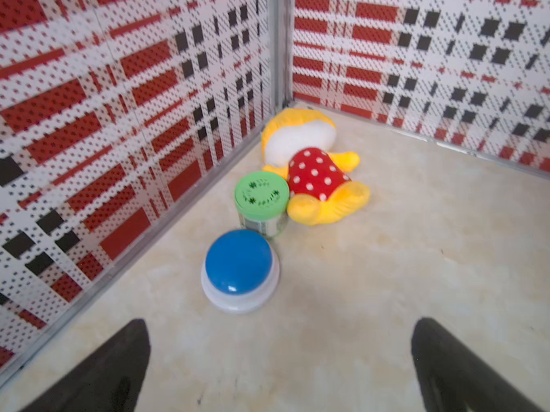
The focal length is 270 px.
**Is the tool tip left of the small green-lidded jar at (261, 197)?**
no

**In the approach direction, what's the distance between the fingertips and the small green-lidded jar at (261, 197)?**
22.4 cm

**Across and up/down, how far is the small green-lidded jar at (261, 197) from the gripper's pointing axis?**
left by 2.1 cm / down by 7.7 cm

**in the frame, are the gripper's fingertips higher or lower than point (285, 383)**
higher

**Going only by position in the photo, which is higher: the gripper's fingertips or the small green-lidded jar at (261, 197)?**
the small green-lidded jar at (261, 197)

